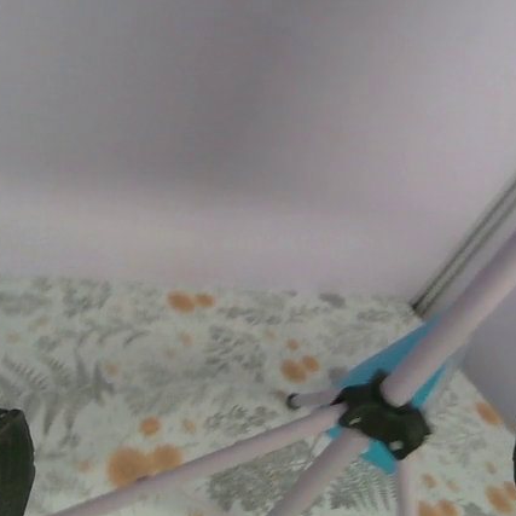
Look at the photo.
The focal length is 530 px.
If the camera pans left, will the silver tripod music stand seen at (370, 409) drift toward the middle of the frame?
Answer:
no
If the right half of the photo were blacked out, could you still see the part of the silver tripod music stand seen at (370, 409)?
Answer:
no
